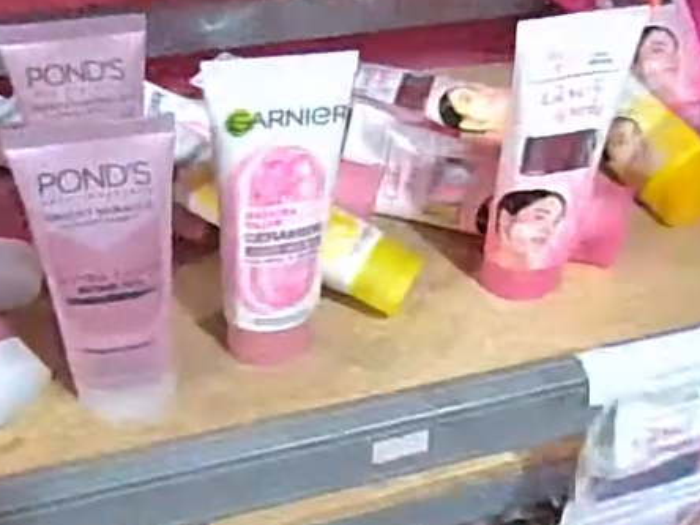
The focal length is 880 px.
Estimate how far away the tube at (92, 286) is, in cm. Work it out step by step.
Endpoints: (88, 120), (107, 419)
True span ≈ 11.8 cm
Apparent span = √((107 - 88)² + (419 - 120)²) = 300 px
Depth = focal length × true span / apparent span = 880 × 11.8 / 300 = 34.6 cm
